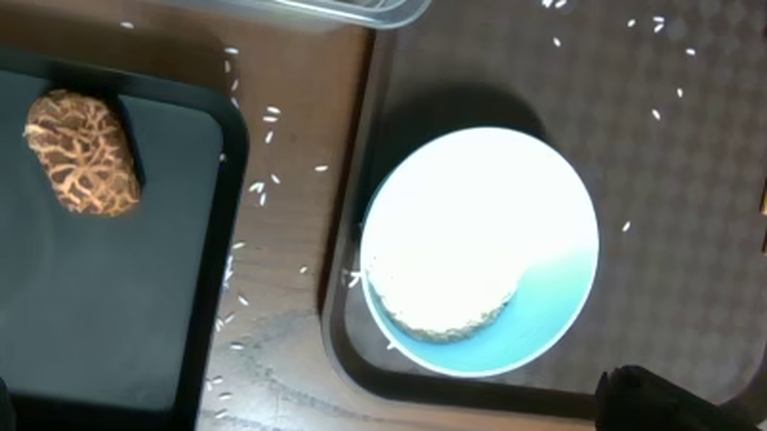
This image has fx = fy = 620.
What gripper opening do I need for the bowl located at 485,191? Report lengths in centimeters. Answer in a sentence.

The bowl located at 485,191 is roughly 11.6 centimeters across.

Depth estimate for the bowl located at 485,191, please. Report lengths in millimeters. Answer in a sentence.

In camera coordinates, the bowl located at 485,191 has a depth of 321 millimeters.

